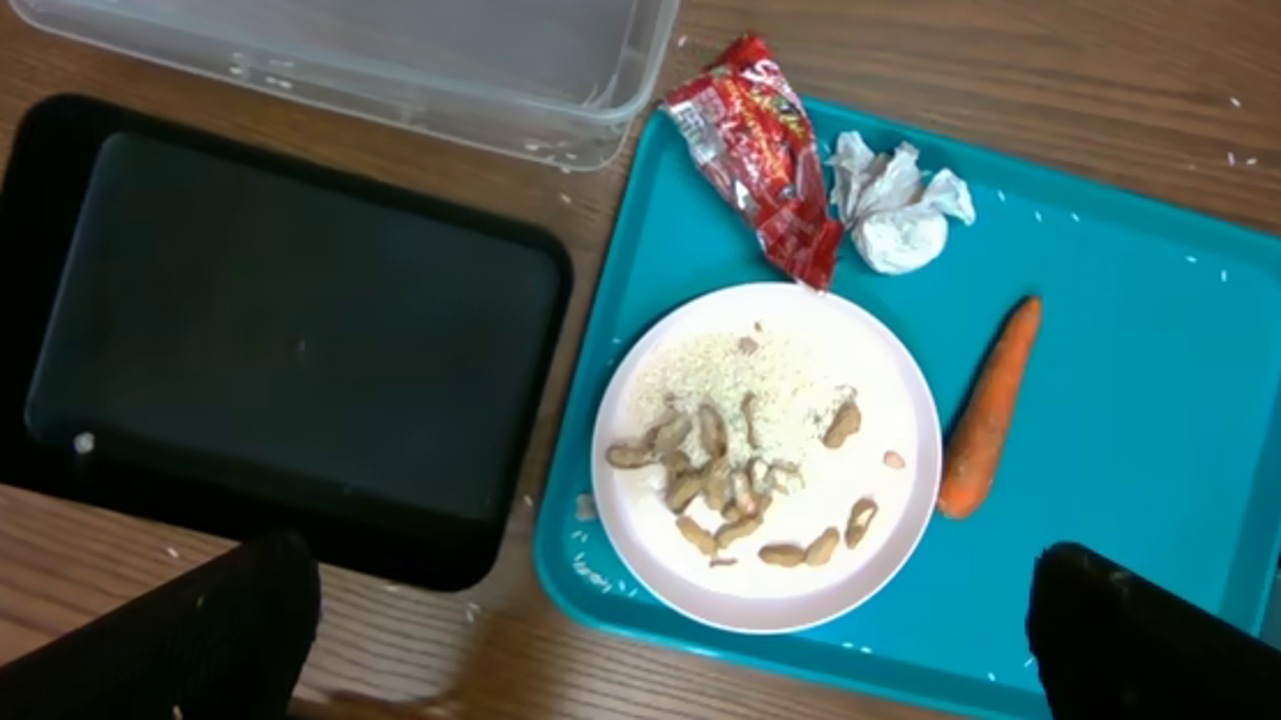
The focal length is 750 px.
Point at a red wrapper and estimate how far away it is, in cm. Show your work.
Pixel: (760, 162)
Edges: (709, 69), (832, 270)
Size in the image = √((832 - 709)² + (270 - 69)²) = 236 px
True size ≈ 12.0 cm
Distance from the camera = focal length · true size / size in the image = 750 · 12.0 / 236 = 38.1 cm
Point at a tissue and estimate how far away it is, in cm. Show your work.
Pixel: (901, 211)
Edges: (836, 144), (942, 250)
Size in the image = √((942 - 836)² + (250 - 144)²) = 150 px
True size ≈ 7.9 cm
Distance from the camera = focal length · true size / size in the image = 750 · 7.9 / 150 = 39.5 cm
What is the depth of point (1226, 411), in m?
0.43
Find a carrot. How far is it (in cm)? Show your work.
Pixel: (979, 409)
Edges: (951, 517), (1024, 298)
Size in the image = √((1024 - 951)² + (517 - 298)²) = 231 px
True size ≈ 12.7 cm
Distance from the camera = focal length · true size / size in the image = 750 · 12.7 / 231 = 41.2 cm
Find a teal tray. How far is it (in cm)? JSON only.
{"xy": [1157, 465], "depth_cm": 43.1}
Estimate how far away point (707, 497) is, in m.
0.40
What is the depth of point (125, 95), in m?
0.39
